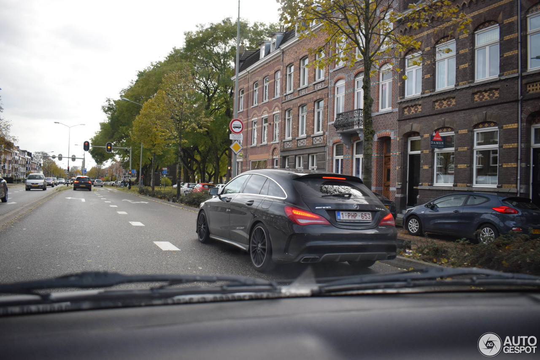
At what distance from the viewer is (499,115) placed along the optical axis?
15.8 metres

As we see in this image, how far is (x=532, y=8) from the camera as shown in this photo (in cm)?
1491

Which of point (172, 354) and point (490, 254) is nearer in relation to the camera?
point (172, 354)

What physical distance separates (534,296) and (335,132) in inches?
924

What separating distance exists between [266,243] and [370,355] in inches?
170

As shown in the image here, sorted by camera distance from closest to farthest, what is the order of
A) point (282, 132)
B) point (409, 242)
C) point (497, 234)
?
point (409, 242), point (497, 234), point (282, 132)

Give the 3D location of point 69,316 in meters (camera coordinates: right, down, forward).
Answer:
(-0.70, 0.47, 1.49)

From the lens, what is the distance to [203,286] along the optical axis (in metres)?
1.89

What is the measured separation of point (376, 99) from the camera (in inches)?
871

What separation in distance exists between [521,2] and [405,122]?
665 cm

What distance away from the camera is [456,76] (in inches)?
695

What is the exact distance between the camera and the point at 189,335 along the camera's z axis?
151cm

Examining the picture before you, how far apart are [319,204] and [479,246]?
2944mm

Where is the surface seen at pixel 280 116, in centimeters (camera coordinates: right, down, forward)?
(77, -476, 3222)

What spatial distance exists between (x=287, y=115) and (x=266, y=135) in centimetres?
367

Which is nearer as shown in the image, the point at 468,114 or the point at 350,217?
the point at 350,217

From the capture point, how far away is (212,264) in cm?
654

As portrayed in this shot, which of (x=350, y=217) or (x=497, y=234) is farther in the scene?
(x=497, y=234)

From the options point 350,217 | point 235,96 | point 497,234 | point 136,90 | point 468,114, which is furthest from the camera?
point 136,90

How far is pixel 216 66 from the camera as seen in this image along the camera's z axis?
142 feet

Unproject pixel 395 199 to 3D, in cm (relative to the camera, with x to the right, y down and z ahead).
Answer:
(605, 95, 2080)

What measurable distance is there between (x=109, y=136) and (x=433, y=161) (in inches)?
2007

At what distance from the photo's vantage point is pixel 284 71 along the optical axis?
31.8 m
